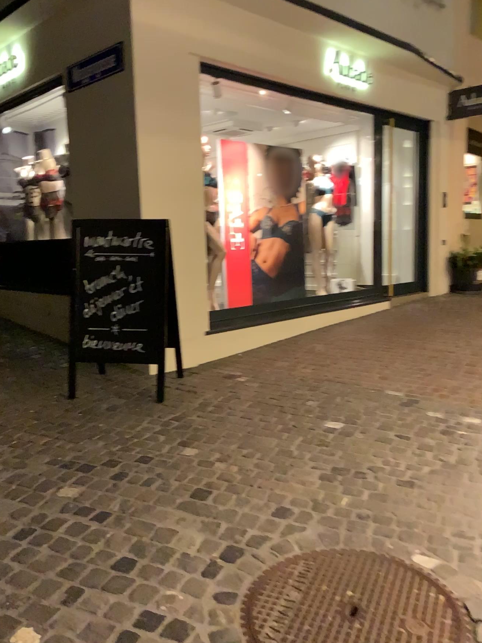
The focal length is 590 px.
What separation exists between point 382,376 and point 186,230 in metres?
1.95

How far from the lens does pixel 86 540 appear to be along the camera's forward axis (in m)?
2.35

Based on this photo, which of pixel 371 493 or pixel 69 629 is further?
pixel 371 493

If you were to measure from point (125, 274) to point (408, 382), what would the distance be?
2164 millimetres

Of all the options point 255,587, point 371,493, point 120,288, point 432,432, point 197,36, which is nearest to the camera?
point 255,587

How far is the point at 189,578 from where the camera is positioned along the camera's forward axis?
2.12 meters

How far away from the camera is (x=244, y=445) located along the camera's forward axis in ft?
10.6

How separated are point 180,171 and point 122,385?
177 cm

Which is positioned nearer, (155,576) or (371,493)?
(155,576)

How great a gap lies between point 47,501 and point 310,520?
1175 mm

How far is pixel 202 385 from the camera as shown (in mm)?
4346

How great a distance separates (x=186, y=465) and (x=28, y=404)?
57.2 inches

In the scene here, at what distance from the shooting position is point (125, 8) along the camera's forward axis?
167 inches

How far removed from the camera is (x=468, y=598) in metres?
1.98

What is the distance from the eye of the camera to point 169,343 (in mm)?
4643

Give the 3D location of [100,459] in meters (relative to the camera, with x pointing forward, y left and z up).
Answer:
(3.06, 0.73, -0.72)

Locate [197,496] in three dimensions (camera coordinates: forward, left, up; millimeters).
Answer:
(2688, 199, -794)

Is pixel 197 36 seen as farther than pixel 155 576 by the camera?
Yes

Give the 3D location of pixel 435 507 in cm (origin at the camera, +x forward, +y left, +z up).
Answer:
(256, -84, -80)

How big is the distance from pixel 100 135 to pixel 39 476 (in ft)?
9.55

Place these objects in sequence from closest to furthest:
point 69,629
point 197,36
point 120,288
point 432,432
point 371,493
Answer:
point 69,629, point 371,493, point 432,432, point 120,288, point 197,36

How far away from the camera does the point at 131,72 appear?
4.31 m

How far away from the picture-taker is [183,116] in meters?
4.69
